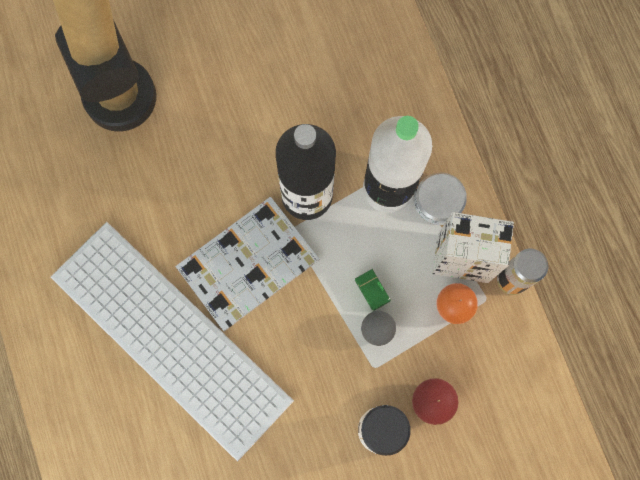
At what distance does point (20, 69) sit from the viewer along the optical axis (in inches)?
59.96

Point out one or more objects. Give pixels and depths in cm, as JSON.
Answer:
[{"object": "bottle", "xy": [396, 163], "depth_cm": 123.0}]

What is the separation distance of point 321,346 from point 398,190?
0.960ft

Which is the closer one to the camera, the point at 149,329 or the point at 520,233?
the point at 149,329

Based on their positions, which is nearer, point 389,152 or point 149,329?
point 389,152

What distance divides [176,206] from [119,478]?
1.489ft

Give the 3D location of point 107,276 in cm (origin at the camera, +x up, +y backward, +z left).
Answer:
(-6.0, -143.1, 35.2)

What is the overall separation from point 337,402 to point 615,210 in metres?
1.14

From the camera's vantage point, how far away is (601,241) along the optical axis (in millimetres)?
2196

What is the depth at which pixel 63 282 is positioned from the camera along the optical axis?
4.686 ft

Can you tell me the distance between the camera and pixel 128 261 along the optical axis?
1.43 m

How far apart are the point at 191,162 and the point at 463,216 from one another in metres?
0.48

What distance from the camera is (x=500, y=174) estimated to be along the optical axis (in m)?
2.23

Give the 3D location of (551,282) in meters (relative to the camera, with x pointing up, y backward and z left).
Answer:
(-0.107, -2.172, -0.582)

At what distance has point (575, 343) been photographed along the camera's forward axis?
2.14 m

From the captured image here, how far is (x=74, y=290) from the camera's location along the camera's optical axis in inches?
56.13

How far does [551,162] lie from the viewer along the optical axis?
7.348 feet

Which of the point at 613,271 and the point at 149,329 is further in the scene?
the point at 613,271
